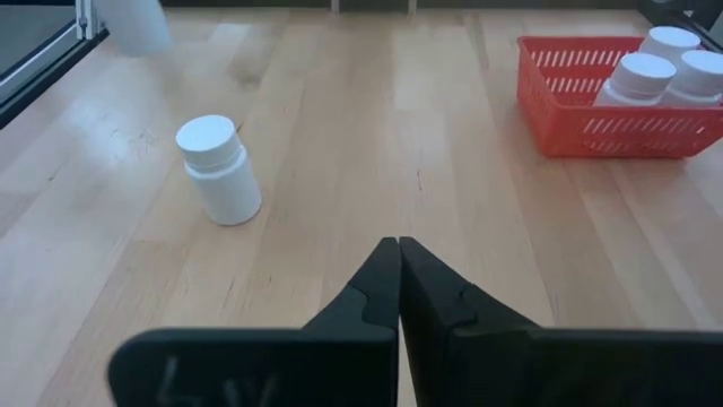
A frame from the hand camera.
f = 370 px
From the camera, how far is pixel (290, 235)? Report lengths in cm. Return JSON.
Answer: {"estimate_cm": 26.2}
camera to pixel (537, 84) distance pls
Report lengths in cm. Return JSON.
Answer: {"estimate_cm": 30.6}
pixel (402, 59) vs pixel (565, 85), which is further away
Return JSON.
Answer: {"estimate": "pixel (402, 59)"}
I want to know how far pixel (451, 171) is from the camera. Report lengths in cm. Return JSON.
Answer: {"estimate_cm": 30.3}
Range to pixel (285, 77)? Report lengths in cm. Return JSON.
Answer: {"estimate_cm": 40.6}
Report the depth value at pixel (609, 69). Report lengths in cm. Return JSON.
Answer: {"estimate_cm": 34.7}
